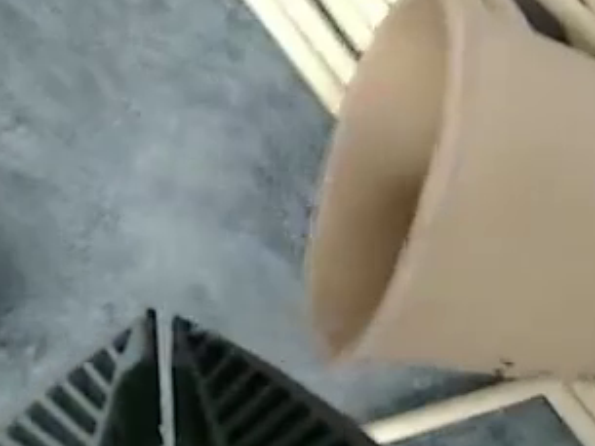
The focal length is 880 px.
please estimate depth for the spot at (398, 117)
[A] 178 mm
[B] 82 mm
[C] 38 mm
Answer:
[A] 178 mm
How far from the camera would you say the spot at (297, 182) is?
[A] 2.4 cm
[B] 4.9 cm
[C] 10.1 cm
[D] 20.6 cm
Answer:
[D] 20.6 cm
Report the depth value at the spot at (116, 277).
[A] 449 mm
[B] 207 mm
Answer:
[B] 207 mm
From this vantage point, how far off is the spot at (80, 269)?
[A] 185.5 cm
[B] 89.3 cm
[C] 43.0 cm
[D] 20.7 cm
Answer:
[D] 20.7 cm
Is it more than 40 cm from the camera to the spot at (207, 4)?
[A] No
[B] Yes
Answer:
[A] No
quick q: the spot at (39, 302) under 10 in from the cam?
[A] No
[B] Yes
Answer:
[B] Yes
